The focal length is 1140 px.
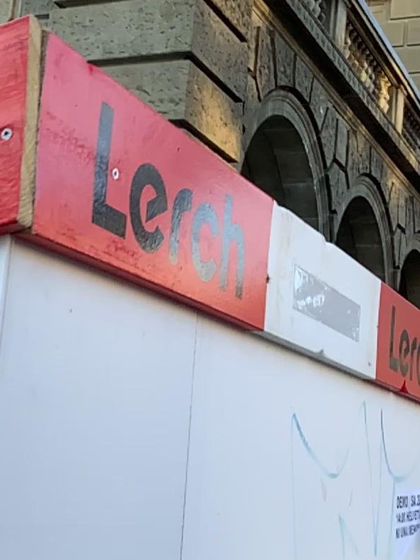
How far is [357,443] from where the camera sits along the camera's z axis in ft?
5.51

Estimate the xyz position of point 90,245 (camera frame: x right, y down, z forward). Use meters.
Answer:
(-0.09, -0.03, 0.87)

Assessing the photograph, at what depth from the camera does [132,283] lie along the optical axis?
0.97 meters

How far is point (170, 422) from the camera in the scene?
1058 millimetres

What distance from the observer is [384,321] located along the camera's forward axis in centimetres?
178

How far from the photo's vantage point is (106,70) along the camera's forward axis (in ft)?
5.20

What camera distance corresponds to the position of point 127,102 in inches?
36.3

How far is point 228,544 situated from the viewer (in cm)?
120

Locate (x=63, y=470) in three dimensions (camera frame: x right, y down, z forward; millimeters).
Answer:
(-113, 147, 868)

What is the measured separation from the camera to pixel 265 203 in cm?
127

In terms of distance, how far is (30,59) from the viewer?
2.62 feet
